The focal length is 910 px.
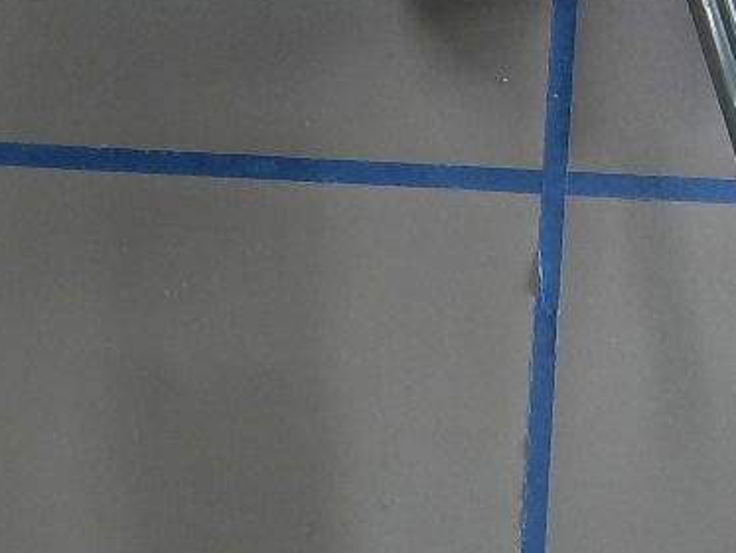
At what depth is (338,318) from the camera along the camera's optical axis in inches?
14.90

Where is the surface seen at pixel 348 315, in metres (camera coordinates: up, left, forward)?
(-0.016, 0.008, 0.378)

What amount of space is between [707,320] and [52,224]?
27.3cm

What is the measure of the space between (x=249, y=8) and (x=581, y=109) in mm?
143

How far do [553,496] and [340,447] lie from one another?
0.090 metres

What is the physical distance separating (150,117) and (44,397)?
0.124m

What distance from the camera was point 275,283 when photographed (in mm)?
379

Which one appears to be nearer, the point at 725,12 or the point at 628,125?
the point at 725,12

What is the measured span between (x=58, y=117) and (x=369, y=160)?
13.0cm

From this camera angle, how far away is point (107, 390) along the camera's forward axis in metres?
0.385

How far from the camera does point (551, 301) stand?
37.4 centimetres

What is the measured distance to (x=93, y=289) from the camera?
383mm

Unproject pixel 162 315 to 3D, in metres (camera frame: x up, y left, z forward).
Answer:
(-0.016, 0.085, 0.382)

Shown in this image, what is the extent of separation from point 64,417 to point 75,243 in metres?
0.072

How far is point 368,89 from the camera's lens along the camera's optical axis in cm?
37.3

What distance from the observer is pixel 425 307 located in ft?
1.235

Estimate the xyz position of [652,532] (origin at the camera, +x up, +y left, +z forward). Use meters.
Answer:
(-0.105, -0.117, 0.376)

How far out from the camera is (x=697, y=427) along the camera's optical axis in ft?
1.224

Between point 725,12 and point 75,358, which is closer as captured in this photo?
point 725,12

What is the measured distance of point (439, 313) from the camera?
1.234 feet
